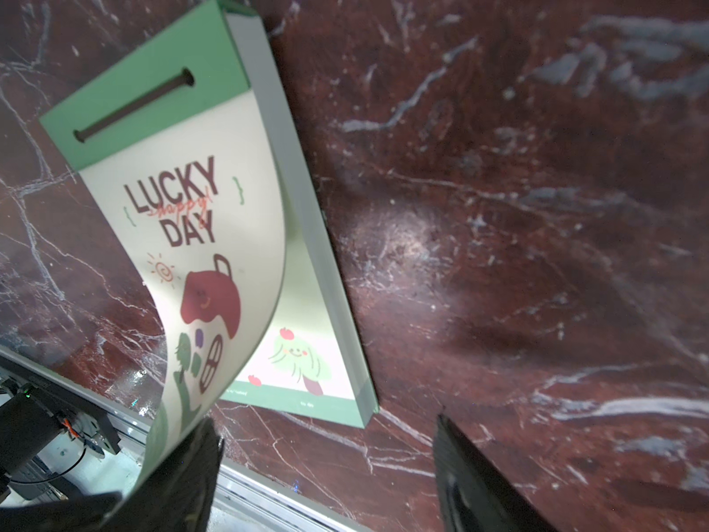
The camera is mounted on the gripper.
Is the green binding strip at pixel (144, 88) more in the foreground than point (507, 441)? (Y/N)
Y.

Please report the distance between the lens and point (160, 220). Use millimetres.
105

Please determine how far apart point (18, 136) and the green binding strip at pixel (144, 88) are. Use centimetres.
11.9

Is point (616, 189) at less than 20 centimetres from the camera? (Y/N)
Y.

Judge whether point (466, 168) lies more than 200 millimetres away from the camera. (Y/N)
N.

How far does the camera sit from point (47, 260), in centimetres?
18.1

